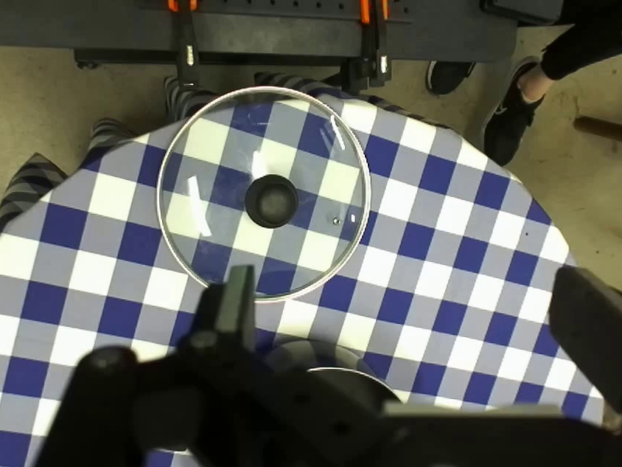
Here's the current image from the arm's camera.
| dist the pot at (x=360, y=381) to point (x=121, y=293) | 11.1 inches. |
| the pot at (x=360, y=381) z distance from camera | 22.9 inches. |
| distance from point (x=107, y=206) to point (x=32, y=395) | 9.0 inches. |
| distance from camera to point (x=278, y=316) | 25.8 inches. |
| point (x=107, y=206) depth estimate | 23.1 inches. |
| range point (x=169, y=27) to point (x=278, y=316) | 13.7 inches. |
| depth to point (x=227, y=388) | 4.0 inches. |
